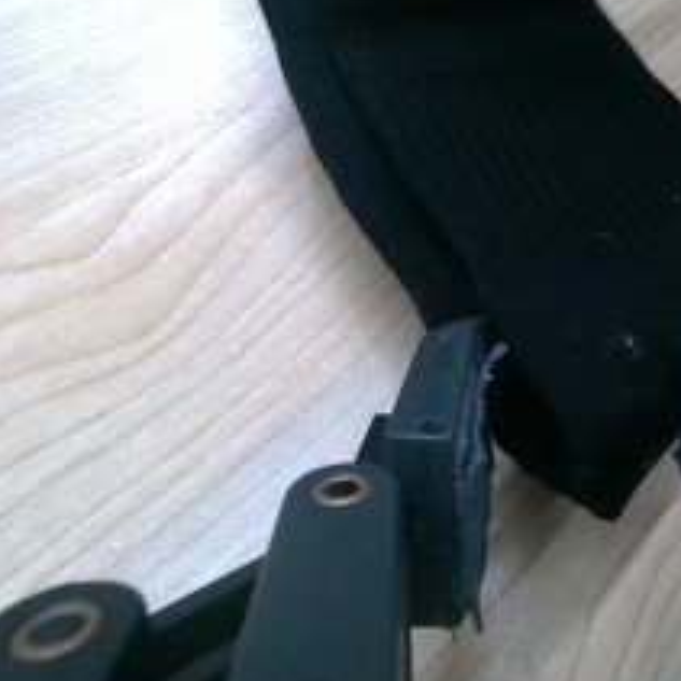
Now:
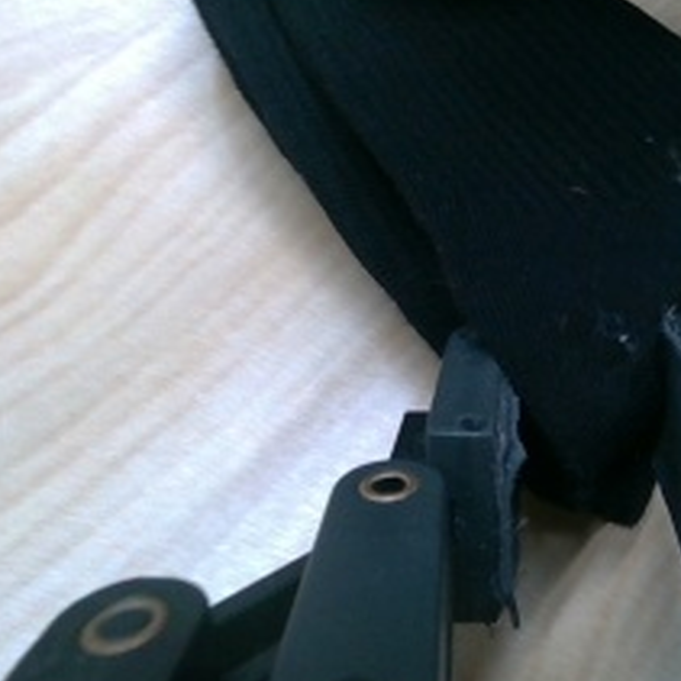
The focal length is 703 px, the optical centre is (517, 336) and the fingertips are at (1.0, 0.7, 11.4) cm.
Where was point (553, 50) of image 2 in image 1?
[591, 120]
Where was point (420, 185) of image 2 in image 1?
[461, 224]
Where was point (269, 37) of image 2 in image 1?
[338, 107]
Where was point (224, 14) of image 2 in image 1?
[300, 90]
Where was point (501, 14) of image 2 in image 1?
[546, 90]
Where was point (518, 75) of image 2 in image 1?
[560, 143]
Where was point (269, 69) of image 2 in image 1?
[336, 132]
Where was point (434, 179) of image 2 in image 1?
[473, 220]
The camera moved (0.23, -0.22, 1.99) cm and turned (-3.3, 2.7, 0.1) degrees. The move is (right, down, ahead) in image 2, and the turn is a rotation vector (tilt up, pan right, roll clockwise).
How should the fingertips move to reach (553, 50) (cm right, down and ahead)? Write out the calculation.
Match in image 1: (591, 120)
Lens distortion: small
With the camera's turn undone = (591, 120) rotated by (3.3, -2.7, -0.1) degrees = (558, 76)
Shift in y = 76 − 50 = 26 px
Pixels from centre = 76 − 336 = -260 px
Depth = (focal length × move down − pixels from centre × move ahead) / shift = (703 × (-0.22) − (-260) × 1.99) / 26 = (-154.66 − (-517.4)) / 26 = 362.74 / 26 = 14.0 cm
Right of the camera = (x − centre x) × depth / focal length = (553 − 517) × 14.0 / 703 = 0.7 cm
Down from the camera = (y − centre y) × depth / focal length = (50 − 336) × 14.0 / 703 = -5.7 cm
From the fingertips = (right, down, depth) − fingertips = (0.7, -5.7, 14.0) − (1.0, 0.7, 11.4) = (-0.3, -6.4, 2.6) cm
Would closing now pinch that exact spot? no
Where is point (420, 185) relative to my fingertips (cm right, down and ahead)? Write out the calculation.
Match in image 1: (461, 224)
Lens distortion: small
With the camera's turn undone = (461, 224) rotated by (3.3, -2.7, -0.1) degrees = (426, 182)
Shift in x = 426 − 420 = 6 px, too small to triangulate
Depth by eye ≈ 11.1 cm
Right of the camera = (x − centre x) × depth / focal length = (420 − 517) × 11.1 / 703 = -1.5 cm
Down from the camera = (y − centre y) × depth / focal length = (185 − 336) × 11.1 / 703 = -2.4 cm
From the fingertips = (right, down, depth) − fingertips = (-1.5, -2.4, 11.1) − (1.0, 0.7, 11.4) = (-2.5, -3.1, -0.3) cm
Would closing now pinch that exact spot? no
